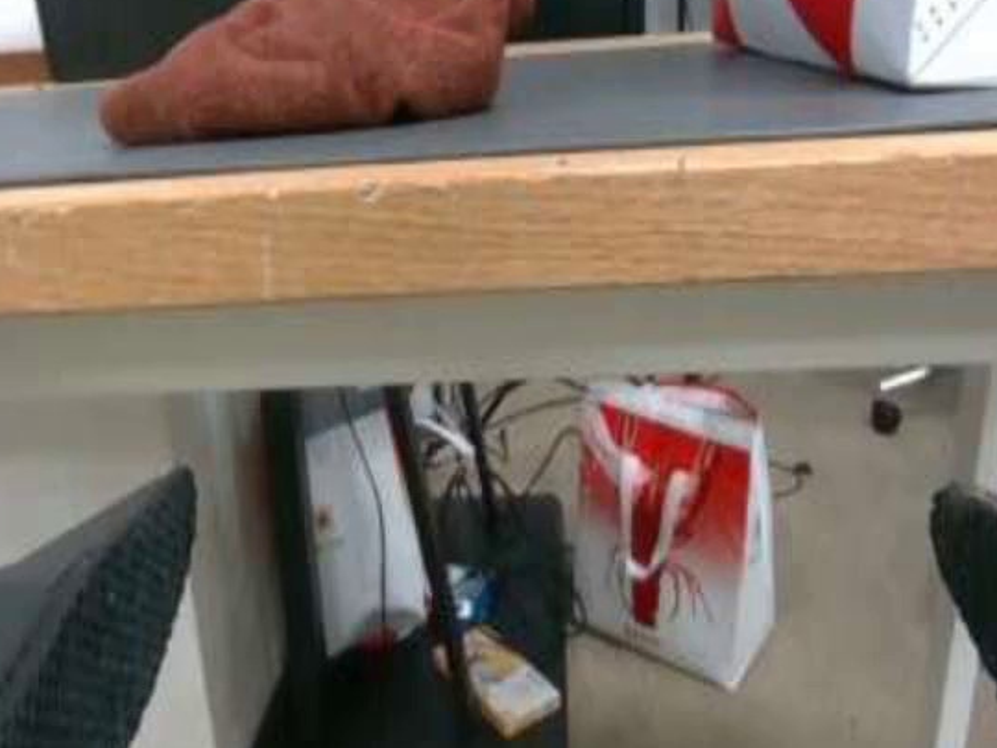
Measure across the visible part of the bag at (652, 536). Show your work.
Actual span ≈ 31.8 cm
Opposite edges: (575, 536), (772, 536)
Span in the image = 772 - 575 = 197 px
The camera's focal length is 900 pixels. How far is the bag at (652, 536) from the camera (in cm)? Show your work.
Distance from the camera = focal length * actual span / span in the image = 900 * 31.8 / 197 = 145.3 cm
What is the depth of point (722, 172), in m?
0.21
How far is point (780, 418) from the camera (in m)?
2.09
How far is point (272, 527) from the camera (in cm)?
126.2
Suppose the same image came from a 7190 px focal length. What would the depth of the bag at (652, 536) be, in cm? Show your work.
Distance from the camera = focal length * actual span / span in the image = 7190 * 31.8 / 197 = 1160.6 cm
